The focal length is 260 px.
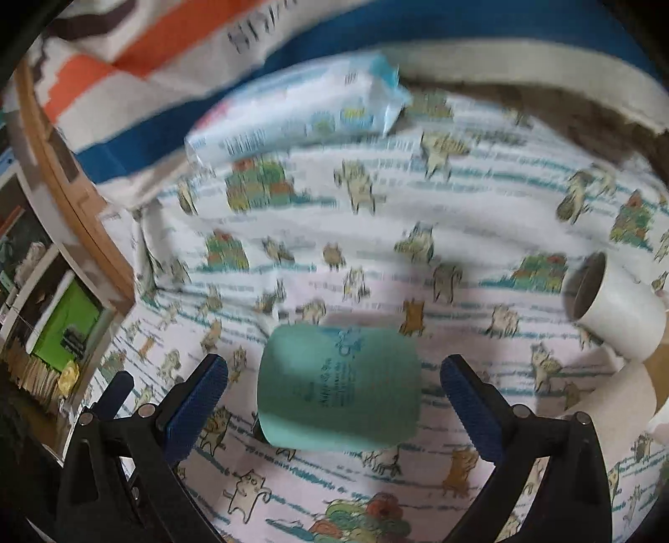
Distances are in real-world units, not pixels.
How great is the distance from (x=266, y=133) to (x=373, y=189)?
0.10 m

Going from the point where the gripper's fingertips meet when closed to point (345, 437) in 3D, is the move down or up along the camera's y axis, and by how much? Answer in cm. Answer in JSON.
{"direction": "down", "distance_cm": 4.9}

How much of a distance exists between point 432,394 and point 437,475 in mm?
70

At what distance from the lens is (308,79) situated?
0.544 ft

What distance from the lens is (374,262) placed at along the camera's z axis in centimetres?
27.2

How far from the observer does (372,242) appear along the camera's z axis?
0.815 feet

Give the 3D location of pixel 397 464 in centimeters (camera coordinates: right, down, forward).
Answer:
(4.7, 13.8, 15.4)

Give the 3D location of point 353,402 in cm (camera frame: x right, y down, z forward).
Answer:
(1.0, 6.3, 12.3)

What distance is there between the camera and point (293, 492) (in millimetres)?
150

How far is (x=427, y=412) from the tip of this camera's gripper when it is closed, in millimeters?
111

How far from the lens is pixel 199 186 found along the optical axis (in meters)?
0.24

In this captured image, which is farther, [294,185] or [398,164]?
[294,185]

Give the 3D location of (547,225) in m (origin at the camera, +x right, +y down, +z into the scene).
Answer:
(0.193, -0.052, 0.169)

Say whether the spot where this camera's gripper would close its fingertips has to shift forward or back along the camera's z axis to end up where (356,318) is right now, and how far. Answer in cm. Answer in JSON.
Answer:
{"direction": "forward", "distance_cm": 12.4}

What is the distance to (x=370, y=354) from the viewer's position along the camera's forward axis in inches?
5.38

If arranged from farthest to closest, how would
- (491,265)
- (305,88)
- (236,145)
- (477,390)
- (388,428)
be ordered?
(491,265) > (236,145) > (305,88) > (388,428) > (477,390)

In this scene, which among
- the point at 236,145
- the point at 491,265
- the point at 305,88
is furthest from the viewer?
the point at 491,265

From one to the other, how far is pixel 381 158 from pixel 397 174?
1.8 cm

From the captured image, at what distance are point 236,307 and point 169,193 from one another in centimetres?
16.9

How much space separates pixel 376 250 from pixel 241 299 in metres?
0.19

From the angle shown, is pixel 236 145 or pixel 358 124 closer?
pixel 358 124

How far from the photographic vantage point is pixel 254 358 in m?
0.24

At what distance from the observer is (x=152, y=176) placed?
9.61 inches

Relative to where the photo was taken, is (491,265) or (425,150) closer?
(425,150)

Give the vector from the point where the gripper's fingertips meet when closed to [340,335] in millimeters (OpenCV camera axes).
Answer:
(2, -5, 22)

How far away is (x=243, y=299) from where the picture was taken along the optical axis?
12.68 inches

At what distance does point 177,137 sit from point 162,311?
0.25 m
